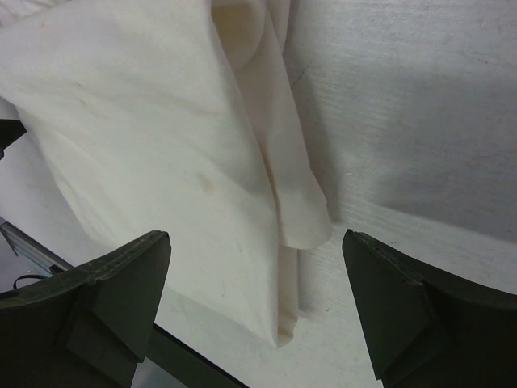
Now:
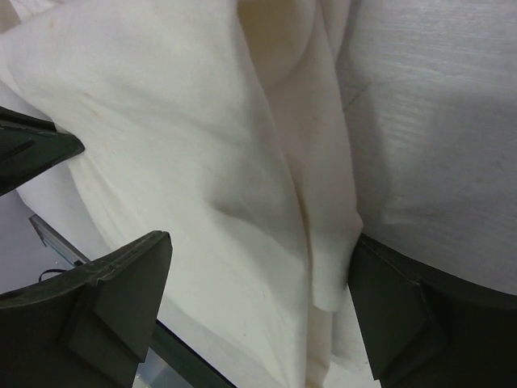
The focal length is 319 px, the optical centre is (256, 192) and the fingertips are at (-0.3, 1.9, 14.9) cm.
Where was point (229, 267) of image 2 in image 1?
[204, 233]
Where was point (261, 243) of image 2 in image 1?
[234, 202]
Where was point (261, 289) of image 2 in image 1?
[237, 245]
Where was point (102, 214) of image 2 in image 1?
[82, 205]
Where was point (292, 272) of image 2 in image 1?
[263, 221]
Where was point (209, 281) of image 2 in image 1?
[187, 252]
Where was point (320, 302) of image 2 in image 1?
[289, 241]
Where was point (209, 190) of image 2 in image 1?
[188, 163]
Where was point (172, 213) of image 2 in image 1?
[154, 192]
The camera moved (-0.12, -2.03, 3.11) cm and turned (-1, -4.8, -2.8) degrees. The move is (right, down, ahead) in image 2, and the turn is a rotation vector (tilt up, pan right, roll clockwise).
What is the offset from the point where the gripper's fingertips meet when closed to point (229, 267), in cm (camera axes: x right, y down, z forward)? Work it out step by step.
Match in image 1: (204, 233)
Lens distortion: small
Without the rotation = (204, 233) rotated by (1, 4.8, 2.8) degrees = (229, 225)
Parallax in y = 225 - 267 = -42 px
Pixels from centre = 225 - 192 = 33 px
Depth = (focal length * move down - pixels from centre * move ahead) / parallax = (319 * (-2.03) - 33 * 3.11) / (-42) = (-647.57 - 102.63) / (-42) = -750.2 / (-42) = 17.9 cm
Right of the camera = (x - centre x) * depth / focal length = (229 - 256) * 17.9 / 319 = -1.5 cm
Down from the camera = (y - centre y) * depth / focal length = (267 - 192) * 17.9 / 319 = 4.2 cm
From the fingertips = (right, down, depth) - fingertips = (-1.5, 4.2, 17.9) - (-0.3, 1.9, 14.9) = (-1.2, 2.3, 3.0) cm
Would the fingertips close on that exact spot? no
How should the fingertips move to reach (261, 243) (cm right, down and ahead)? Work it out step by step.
Match in image 1: (234, 202)
Lens distortion: small
Without the rotation = (234, 202) rotated by (1, 4.8, 2.8) degrees = (260, 196)
Parallax in y = 196 - 243 = -47 px
Pixels from centre = 196 - 192 = 4 px
Depth = (focal length * move down - pixels from centre * move ahead) / parallax = (319 * (-2.03) - 4 * 3.11) / (-47) = (-647.57 - 12.44) / (-47) = -660.01 / (-47) = 14.0 cm
Right of the camera = (x - centre x) * depth / focal length = (261 - 256) * 14.0 / 319 = 0.2 cm
Down from the camera = (y - centre y) * depth / focal length = (243 - 192) * 14.0 / 319 = 2.2 cm
From the fingertips = (right, down, depth) - fingertips = (0.2, 2.2, 14.0) - (-0.3, 1.9, 14.9) = (0.5, 0.3, -0.9) cm
Would the fingertips close on that exact spot? yes
